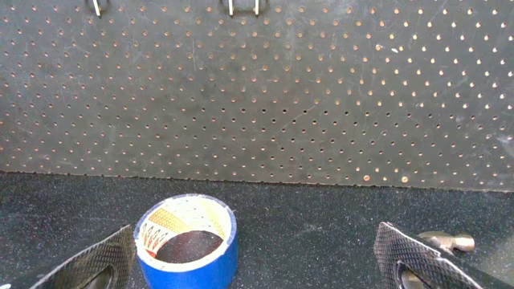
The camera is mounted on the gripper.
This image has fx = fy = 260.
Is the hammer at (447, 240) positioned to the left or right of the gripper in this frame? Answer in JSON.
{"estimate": "right"}
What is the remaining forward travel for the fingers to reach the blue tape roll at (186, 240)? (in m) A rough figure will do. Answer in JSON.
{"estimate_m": 0.12}
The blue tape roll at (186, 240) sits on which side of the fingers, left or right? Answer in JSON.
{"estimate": "left"}
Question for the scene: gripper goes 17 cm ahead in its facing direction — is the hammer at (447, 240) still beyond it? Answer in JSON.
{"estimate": false}
